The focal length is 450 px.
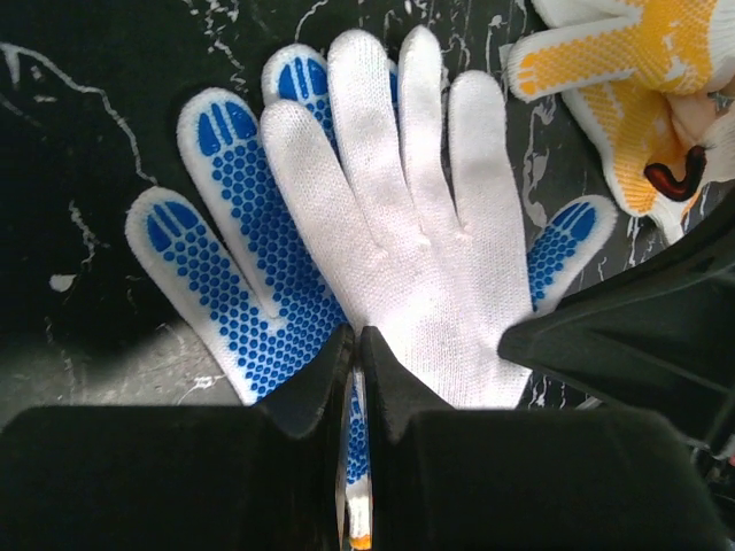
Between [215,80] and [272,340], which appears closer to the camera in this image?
[215,80]

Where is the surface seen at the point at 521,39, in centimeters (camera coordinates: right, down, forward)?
(7.9, -11.6, 21.6)

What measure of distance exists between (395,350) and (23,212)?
12.2 cm

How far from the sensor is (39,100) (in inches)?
4.57

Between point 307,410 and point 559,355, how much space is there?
142mm

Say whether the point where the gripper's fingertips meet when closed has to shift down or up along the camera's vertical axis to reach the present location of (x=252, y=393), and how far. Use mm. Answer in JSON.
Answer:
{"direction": "down", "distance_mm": 23}

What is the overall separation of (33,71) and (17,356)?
78mm

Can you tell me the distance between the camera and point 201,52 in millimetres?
136

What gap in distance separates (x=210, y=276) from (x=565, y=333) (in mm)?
139

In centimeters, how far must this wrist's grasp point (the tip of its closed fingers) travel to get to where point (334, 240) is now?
3.3

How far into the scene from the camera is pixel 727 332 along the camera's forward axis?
0.523ft

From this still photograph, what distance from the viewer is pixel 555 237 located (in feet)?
0.612

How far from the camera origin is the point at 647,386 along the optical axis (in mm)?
175

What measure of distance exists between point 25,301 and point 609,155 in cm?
30.7

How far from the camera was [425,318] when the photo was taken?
17.5 centimetres

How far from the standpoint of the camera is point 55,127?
0.119 metres

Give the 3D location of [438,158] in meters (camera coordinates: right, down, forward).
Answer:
(0.032, -0.049, 0.183)

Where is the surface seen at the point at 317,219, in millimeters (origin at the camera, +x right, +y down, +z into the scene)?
(-14, -20, 150)

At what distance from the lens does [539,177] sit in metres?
0.255

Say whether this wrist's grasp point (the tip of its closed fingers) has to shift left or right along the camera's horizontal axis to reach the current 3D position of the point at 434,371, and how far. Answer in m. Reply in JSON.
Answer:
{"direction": "right", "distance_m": 0.031}

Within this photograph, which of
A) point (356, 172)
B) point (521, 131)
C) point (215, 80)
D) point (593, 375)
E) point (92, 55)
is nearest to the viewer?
point (92, 55)

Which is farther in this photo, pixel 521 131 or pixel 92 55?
pixel 521 131

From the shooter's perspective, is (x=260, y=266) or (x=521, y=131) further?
(x=521, y=131)

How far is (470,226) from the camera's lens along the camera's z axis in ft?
0.617

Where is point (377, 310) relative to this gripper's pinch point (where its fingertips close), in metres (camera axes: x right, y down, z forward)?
(0.007, -0.008, 0.011)

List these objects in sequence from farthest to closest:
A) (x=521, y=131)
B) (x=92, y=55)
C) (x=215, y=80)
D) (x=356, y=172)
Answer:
1. (x=521, y=131)
2. (x=356, y=172)
3. (x=215, y=80)
4. (x=92, y=55)

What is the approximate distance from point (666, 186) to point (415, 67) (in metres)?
0.236
